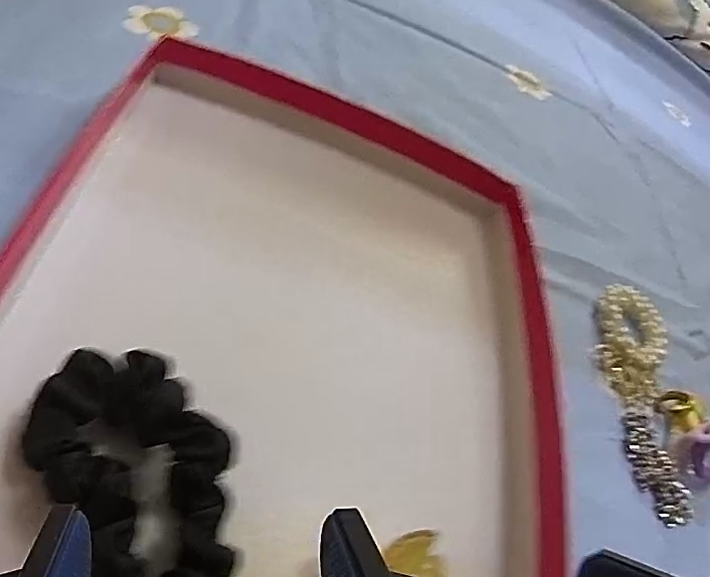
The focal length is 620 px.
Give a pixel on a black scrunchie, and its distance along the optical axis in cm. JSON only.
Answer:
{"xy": [133, 478], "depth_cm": 16.0}

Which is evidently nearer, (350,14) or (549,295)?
(549,295)

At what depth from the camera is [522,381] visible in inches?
10.65

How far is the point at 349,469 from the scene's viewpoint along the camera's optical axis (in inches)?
8.39

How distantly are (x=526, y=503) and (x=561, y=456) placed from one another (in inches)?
0.89

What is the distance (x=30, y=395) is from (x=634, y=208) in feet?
1.498

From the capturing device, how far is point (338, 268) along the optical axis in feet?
0.905

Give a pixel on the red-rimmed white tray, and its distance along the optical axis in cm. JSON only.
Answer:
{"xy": [535, 358], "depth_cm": 27.1}

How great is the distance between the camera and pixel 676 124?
690 millimetres

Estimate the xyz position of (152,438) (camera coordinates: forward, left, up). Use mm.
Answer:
(167, 57, -43)

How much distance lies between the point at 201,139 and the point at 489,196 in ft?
0.538

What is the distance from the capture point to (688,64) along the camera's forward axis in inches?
35.25

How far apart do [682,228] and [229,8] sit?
411 millimetres

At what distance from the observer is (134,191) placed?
252mm

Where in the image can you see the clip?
[409,559]

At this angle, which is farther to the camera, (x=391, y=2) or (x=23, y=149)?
(x=391, y=2)

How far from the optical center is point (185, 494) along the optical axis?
0.164 meters

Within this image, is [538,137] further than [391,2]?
No

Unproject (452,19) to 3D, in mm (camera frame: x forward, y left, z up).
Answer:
(536, -100, 248)

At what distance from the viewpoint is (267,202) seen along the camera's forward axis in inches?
11.11
